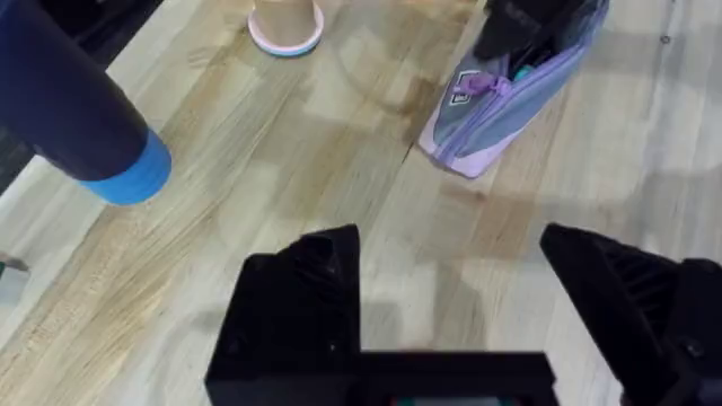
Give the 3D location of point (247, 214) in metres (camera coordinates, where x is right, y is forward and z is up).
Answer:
(-0.103, 0.384, -0.007)

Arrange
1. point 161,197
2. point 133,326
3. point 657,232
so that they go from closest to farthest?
point 133,326
point 161,197
point 657,232

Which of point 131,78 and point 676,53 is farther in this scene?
point 676,53

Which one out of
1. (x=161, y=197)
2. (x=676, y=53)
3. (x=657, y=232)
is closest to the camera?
(x=161, y=197)

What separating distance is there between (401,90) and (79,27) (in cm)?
135.9

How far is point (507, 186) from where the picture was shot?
0.414 metres

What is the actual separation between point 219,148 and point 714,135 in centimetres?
53.3

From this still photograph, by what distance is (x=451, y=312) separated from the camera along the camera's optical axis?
36.9cm

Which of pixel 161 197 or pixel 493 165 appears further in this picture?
pixel 493 165

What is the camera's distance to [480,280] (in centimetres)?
38.0

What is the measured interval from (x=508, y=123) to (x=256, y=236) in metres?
0.249

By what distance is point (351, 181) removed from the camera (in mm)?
403

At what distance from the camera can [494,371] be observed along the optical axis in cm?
11.3

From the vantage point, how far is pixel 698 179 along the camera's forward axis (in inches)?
17.07

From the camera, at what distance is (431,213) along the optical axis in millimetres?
398

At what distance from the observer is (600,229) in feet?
1.332

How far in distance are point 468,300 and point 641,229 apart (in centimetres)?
19.6

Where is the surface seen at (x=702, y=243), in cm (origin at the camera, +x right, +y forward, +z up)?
(34.4, 41.0, -3.6)

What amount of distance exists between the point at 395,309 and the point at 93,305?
25.9cm

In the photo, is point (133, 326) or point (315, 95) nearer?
point (133, 326)

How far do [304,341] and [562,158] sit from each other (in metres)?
0.384

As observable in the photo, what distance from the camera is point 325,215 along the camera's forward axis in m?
0.389

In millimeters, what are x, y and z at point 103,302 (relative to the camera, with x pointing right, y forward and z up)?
(-217, 349, -81)
